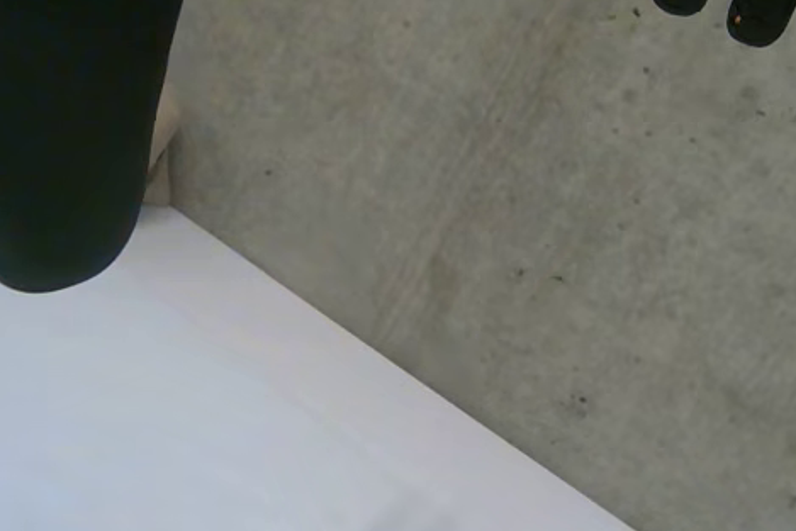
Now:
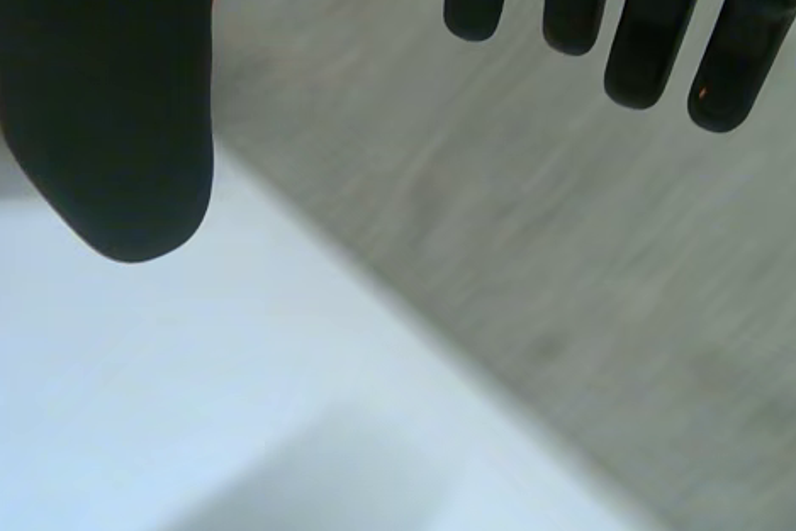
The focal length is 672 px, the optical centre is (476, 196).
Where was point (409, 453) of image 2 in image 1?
[453, 524]
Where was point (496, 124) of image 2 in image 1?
[496, 198]
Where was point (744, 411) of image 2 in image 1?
[777, 445]
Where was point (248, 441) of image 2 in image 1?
[297, 523]
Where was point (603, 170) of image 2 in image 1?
[603, 228]
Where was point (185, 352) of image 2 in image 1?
[227, 443]
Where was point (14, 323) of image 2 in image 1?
[67, 429]
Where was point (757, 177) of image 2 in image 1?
[749, 214]
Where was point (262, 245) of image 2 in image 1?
[287, 340]
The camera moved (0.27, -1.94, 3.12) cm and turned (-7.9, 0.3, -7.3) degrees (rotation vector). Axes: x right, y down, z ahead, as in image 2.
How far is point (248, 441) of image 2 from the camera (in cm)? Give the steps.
Match in image 1: (297, 523)
Lens distortion: small
With the camera's turn undone = (297, 523) rotated by (7.9, -0.3, 7.3) degrees = (270, 392)
Parallax in y = 392 - 441 = -49 px
Pixels from centre = 392 - 196 = 196 px
Depth = (focal length * move down - pixels from centre * move ahead) / parallax = (672 * (-1.94) - 196 * 3.12) / (-49) = (-1303.68 - 611.52) / (-49) = -1915.2 / (-49) = 39.1 cm
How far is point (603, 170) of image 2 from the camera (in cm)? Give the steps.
Match in image 1: (603, 228)
Lens distortion: small
With the camera's turn undone = (603, 228) rotated by (7.9, -0.3, 7.3) degrees = (600, 151)
Parallax in y = 151 - 170 = -19 px
Pixels from centre = 151 - 196 = -45 px
Depth = (focal length * move down - pixels from centre * move ahead) / parallax = (672 * (-1.94) - (-45) * 3.12) / (-19) = (-1303.68 - (-140.4)) / (-19) = -1163.28 / (-19) = 61.2 cm
